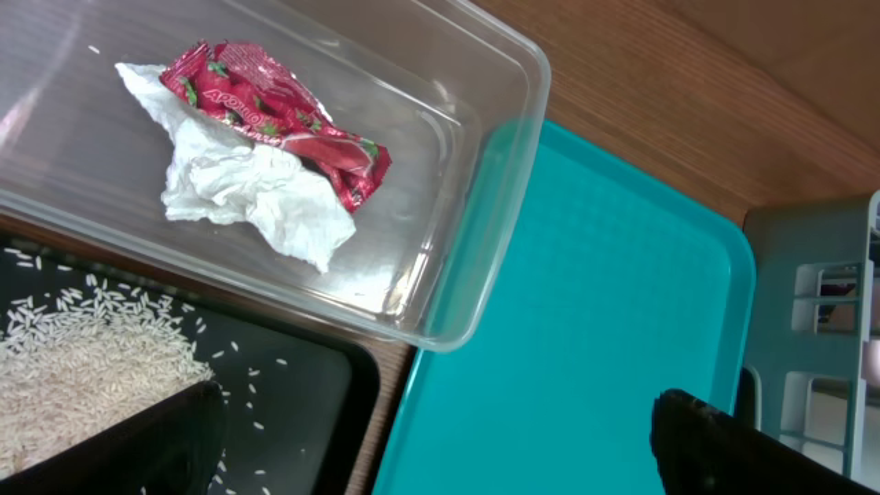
Along where the gripper points, the separation between its tips and the shallow black rectangular plastic tray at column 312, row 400 is 147 mm.
Centering the claw on the red wrapper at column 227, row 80 means moving it 121 mm to the left and 47 mm up.
The red wrapper has a depth from the camera of 252 mm.
The forward offset of the white napkin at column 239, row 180 from the gripper's fingertips along the approach axis is 177 mm.
Measured against the claw, the shallow black rectangular plastic tray lies left.
The left/right gap between the gripper fingers and the white napkin measures 116 mm to the left.
